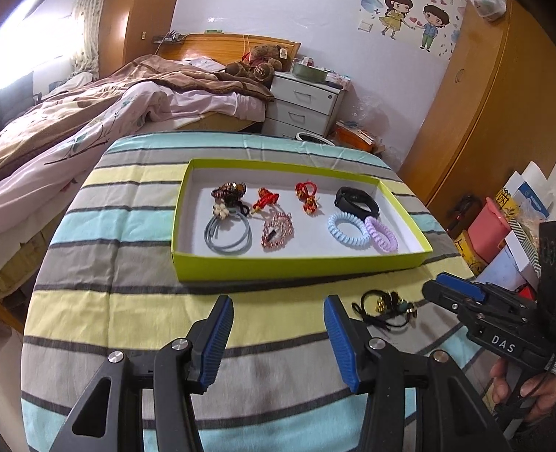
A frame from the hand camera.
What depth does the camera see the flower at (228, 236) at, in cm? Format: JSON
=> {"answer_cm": 21.1}
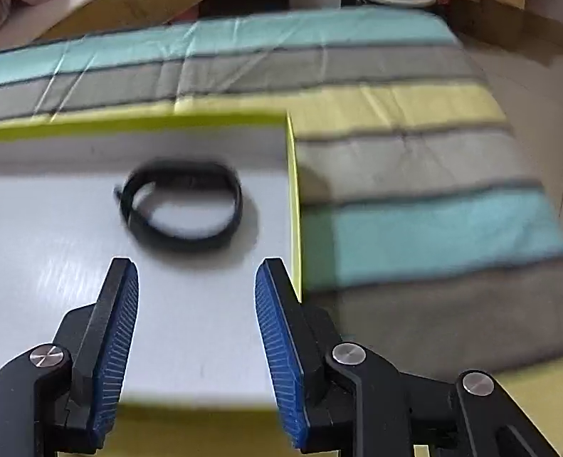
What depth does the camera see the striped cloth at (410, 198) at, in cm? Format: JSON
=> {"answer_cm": 23.0}
